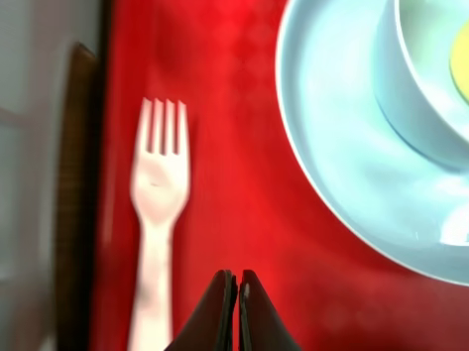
To get my fingers lined up with the red tray located at [192, 53], which way and how far do I move sideways?
A. 0.9 in to the left B. 0.9 in to the right
Answer: A. 0.9 in to the left
What is the projected distance from the fingertips to the white fork located at [160, 178] along the approach direction?
A. 2.6 in B. 1.3 in
Answer: A. 2.6 in
teleop check: sideways distance from claw to the white fork located at [160, 178]?
A. 1.5 in to the right B. 1.5 in to the left
Answer: B. 1.5 in to the left
How far in front of the tool tip does the red tray located at [192, 53] sit along the gripper's pointing direction, ignoring sideways offset?
A. 7.1 in B. 1.5 in C. 4.2 in D. 2.5 in
Answer: C. 4.2 in
